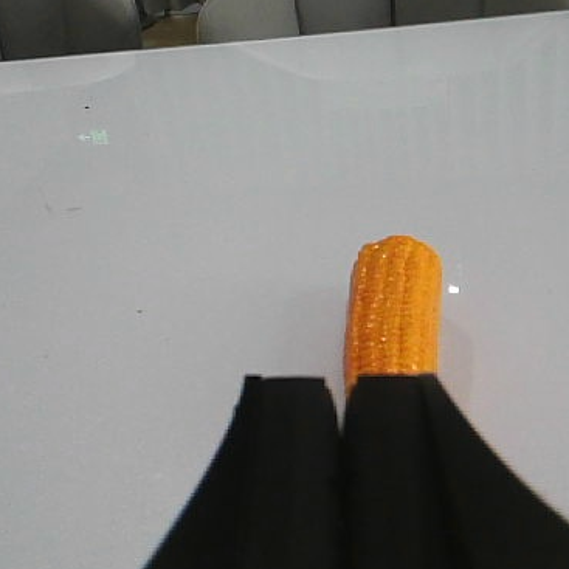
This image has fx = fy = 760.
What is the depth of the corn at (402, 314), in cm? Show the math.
Actual size ~ 4.1 cm
Opposite edges: (349, 312), (439, 317)
Apparent size = sqrt((439 - 349)**2 + (317 - 312)**2) = 90 px
Distance from the camera = focal length * actual size / apparent size = 760 * 4.1 / 90 = 34.6 cm
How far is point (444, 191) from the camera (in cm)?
52.7
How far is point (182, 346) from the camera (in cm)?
40.7
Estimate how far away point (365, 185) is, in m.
0.547
